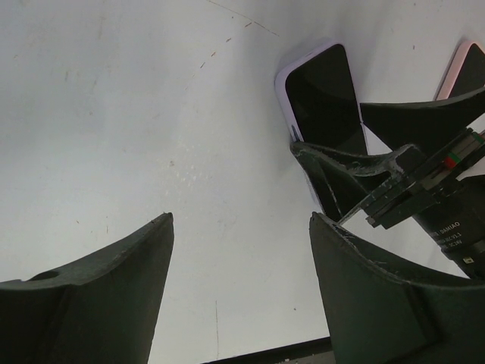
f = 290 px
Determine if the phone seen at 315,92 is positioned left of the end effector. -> No.
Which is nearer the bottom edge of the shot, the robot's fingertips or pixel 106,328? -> Pixel 106,328.
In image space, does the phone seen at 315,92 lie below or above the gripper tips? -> Above.
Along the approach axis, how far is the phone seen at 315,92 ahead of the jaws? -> 13.9 centimeters.
